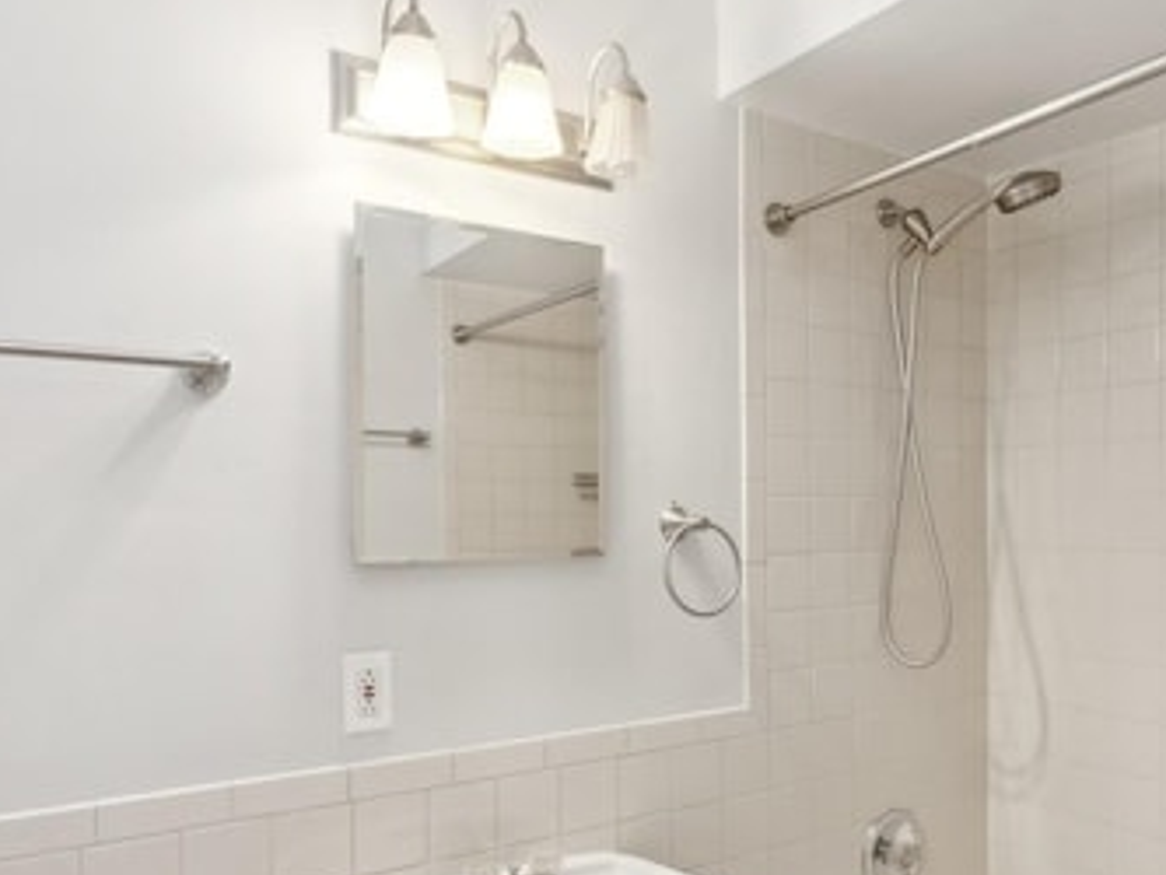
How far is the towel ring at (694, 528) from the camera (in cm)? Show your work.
Opposite edges: (701, 513), (701, 620)
Physical size ≈ 19.7 cm
Apparent size = 620 - 513 = 107 px
Focal length ≈ 980 px
Distance = focal length × physical size / apparent size = 980 × 19.7 / 107 = 180.4 cm
